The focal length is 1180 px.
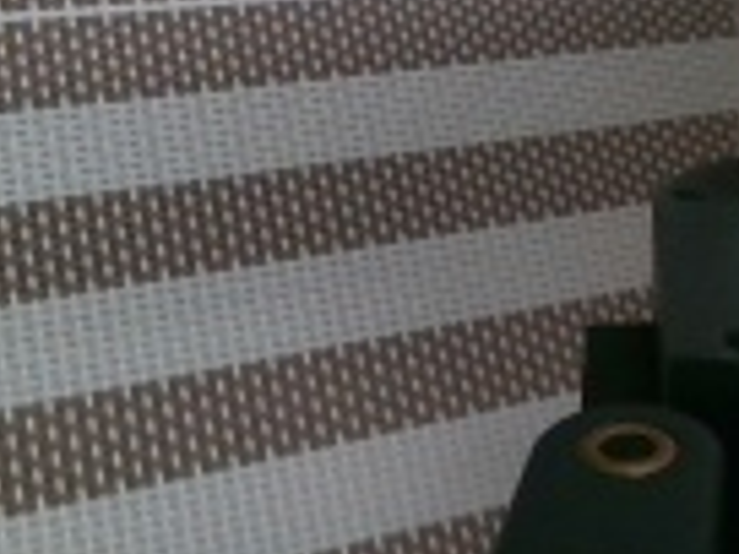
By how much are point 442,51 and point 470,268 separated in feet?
0.098

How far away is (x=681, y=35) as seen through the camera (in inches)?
6.43

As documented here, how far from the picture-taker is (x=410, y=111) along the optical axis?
155mm

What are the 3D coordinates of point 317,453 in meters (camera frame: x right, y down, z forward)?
(-0.005, 0.020, 0.143)

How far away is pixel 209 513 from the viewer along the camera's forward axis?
140 mm

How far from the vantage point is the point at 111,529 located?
0.454ft

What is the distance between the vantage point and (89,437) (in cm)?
14.1

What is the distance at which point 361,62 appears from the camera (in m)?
0.156

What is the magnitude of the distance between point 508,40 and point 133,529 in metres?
0.076

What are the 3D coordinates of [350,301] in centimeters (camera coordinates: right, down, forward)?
(-0.2, 0.3, 14.8)

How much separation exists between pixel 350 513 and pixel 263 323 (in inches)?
0.96

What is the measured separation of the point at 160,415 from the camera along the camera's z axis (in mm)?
142

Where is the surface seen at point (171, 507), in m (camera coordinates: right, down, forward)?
(-0.020, 0.025, 0.140)

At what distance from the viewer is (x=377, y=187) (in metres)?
0.152

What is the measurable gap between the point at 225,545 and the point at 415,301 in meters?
0.035

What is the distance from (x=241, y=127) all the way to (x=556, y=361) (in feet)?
0.159

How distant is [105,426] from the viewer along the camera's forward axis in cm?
14.1
